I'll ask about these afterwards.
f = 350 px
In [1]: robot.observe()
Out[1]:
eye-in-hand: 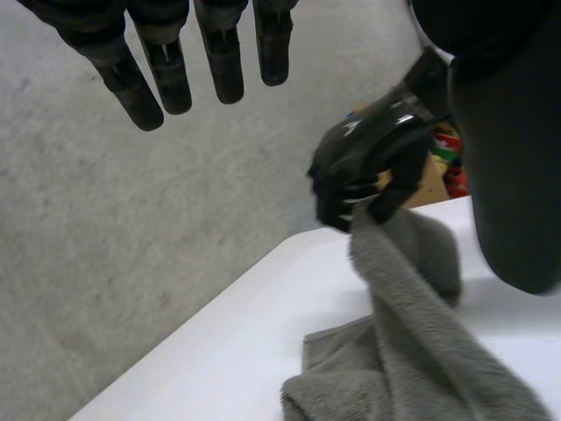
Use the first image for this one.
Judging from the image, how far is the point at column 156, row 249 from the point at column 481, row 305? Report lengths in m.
0.625 m
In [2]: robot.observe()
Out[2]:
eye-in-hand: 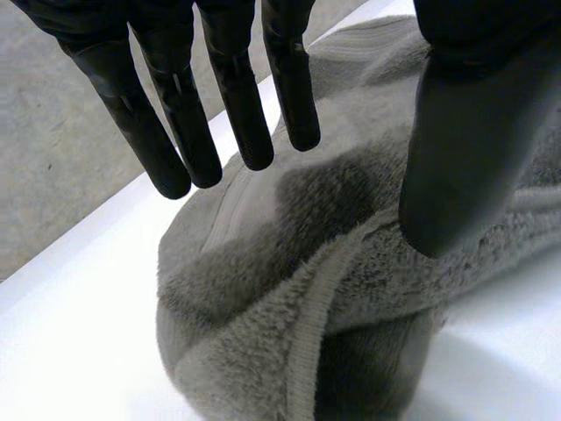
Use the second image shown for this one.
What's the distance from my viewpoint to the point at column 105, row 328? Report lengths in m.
0.306 m
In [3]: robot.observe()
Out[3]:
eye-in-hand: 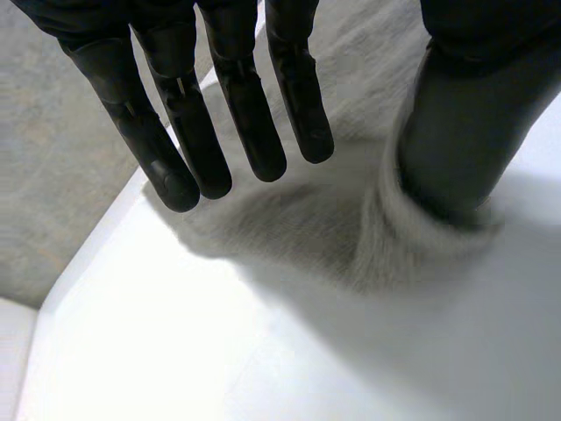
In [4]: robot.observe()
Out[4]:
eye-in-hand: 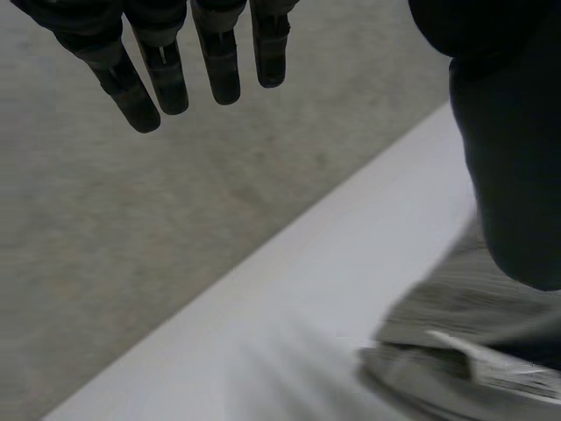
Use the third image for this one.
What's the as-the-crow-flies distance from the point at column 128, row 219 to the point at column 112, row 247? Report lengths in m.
0.044 m
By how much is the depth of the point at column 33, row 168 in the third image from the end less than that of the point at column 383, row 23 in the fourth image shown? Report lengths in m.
0.243 m
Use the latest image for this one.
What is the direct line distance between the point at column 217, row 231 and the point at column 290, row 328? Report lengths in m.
0.301 m
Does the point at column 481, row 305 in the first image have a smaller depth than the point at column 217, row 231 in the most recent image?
yes
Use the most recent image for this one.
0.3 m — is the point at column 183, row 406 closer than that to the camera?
no
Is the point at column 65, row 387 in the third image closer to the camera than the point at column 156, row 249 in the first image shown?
yes
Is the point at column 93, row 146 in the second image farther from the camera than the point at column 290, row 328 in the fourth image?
yes
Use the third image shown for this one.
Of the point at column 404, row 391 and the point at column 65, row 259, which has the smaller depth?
the point at column 404, row 391
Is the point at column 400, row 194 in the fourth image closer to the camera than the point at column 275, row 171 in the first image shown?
yes
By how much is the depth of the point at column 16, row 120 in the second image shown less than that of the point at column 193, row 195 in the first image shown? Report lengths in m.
0.326 m
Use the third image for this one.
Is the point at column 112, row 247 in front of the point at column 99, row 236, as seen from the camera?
yes
